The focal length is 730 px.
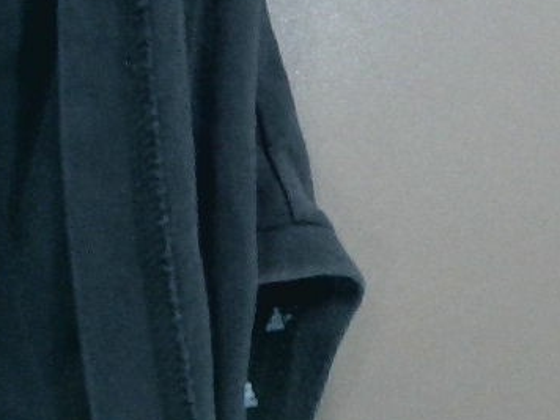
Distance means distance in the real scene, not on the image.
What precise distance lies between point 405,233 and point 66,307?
0.334ft

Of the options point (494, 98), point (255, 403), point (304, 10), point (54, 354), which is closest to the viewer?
point (54, 354)

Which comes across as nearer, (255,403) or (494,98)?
(255,403)

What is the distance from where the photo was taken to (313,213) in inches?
7.59

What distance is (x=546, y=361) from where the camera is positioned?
231mm

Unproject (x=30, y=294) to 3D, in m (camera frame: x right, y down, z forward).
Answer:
(-0.055, 0.019, 0.160)

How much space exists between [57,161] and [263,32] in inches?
2.67

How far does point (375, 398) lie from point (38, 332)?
9.6cm

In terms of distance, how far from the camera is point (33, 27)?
16.7cm

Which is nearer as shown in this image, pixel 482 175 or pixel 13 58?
pixel 13 58

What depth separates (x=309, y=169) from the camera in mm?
200

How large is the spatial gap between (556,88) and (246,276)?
5.29 inches

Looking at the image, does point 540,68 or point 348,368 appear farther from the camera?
point 540,68

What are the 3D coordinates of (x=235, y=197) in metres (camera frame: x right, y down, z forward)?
(-0.011, -0.003, 0.176)

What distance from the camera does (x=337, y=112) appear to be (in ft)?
0.694

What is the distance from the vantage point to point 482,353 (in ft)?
0.727

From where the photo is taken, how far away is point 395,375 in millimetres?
210

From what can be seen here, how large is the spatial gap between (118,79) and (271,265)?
0.058m

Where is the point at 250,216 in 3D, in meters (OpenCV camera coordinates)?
(-0.007, 0.002, 0.176)

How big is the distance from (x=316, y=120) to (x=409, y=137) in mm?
31

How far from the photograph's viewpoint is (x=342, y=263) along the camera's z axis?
7.37 inches

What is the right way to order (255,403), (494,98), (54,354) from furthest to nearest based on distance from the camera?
(494,98) > (255,403) > (54,354)

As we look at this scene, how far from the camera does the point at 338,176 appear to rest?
21.0 cm
